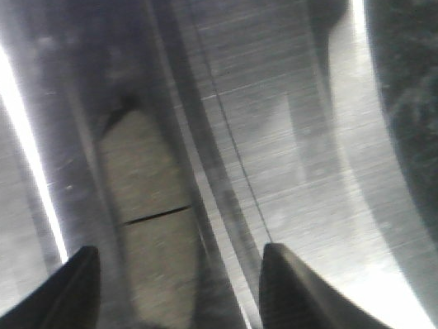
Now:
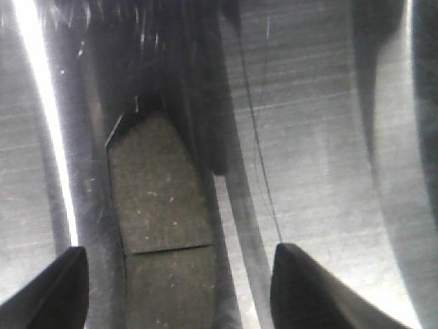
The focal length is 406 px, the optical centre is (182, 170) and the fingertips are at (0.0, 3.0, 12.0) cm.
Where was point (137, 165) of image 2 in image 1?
[121, 150]
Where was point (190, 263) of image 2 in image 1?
[174, 224]
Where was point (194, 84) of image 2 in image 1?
[162, 83]
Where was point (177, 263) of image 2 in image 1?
[163, 226]
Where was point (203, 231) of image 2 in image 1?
[181, 196]
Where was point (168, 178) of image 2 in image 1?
[148, 157]
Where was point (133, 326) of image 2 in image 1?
[130, 282]
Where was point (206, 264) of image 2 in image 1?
[187, 223]
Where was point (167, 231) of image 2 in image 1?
[151, 200]
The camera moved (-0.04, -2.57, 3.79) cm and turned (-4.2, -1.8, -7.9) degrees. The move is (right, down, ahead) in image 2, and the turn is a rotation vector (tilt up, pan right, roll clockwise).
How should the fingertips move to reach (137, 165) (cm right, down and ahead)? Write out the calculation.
In image 1: (121, 150)
Lens distortion: small
Without the rotation = (121, 150) rotated by (4.2, 1.8, 7.9) degrees = (139, 113)
Shift in y = 113 - 165 = -52 px
Pixels from centre = 113 - 170 = -57 px
Depth = (focal length * move down - pixels from centre * move ahead) / shift = (406 * (-2.57) - (-57) * 3.79) / (-52) = (-1043.42 - (-216.03)) / (-52) = -827.39 / (-52) = 15.9 cm
Right of the camera = (x - centre x) * depth / focal length = (137 - 182) * 15.9 / 406 = -1.8 cm
Down from the camera = (y - centre y) * depth / focal length = (165 - 170) * 15.9 / 406 = -0.2 cm
Offset = (right, down, depth) - fingertips = (-1.8, -0.2, 15.9) - (0.0, 3.0, 12.0) = (-1.8, -3.2, 3.9) cm
Between the fingers? no
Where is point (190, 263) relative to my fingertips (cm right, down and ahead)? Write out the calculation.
In image 1: (174, 224)
Lens distortion: small
Without the rotation = (174, 224) rotated by (4.2, 1.8, 7.9) degrees = (181, 193)
Shift in y = 193 - 263 = -70 px
Pixels from centre = 193 - 170 = 23 px
Depth = (focal length * move down - pixels from centre * move ahead) / shift = (406 * (-2.57) - 23 * 3.79) / (-70) = (-1043.42 - 87.17) / (-70) = -1130.59 / (-70) = 16.2 cm
Right of the camera = (x - centre x) * depth / focal length = (190 - 182) * 16.2 / 406 = 0.3 cm
Down from the camera = (y - centre y) * depth / focal length = (263 - 170) * 16.2 / 406 = 3.7 cm
Offset = (right, down, depth) - fingertips = (0.3, 3.7, 16.2) - (0.0, 3.0, 12.0) = (0.3, 0.7, 4.2) cm
Between the fingers? no
